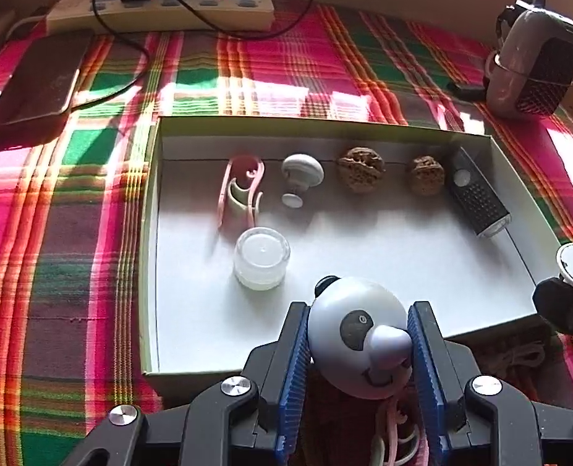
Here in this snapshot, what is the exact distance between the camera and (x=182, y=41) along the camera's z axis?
13.29 inches

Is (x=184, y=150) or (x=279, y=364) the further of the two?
(x=184, y=150)

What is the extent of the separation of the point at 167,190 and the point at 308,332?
14.3cm

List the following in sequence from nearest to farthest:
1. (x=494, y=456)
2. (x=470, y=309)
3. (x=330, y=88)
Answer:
(x=494, y=456)
(x=470, y=309)
(x=330, y=88)

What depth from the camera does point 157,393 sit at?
0.148 metres

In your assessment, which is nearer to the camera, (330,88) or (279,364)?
(279,364)

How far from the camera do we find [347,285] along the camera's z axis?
120 mm

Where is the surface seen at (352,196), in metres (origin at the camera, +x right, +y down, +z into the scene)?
(0.042, -0.023, 0.242)

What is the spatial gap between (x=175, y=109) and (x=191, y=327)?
170mm

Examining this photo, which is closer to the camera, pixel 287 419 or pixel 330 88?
pixel 287 419

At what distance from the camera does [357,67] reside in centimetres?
35.9

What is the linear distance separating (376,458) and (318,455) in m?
0.026

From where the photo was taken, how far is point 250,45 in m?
0.349

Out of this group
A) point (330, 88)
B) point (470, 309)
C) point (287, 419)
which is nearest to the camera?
point (287, 419)

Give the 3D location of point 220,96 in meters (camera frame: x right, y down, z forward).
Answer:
(-0.054, -0.105, 0.281)

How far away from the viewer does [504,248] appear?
23.6 centimetres

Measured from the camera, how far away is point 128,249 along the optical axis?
19.7cm

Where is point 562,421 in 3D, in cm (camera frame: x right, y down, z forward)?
(5.8, 4.3, 6.0)

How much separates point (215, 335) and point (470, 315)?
143mm

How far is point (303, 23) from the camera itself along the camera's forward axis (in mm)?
407

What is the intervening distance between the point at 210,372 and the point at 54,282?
110 millimetres

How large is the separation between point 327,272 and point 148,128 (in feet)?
0.520

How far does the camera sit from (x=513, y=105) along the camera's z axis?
33.0 centimetres
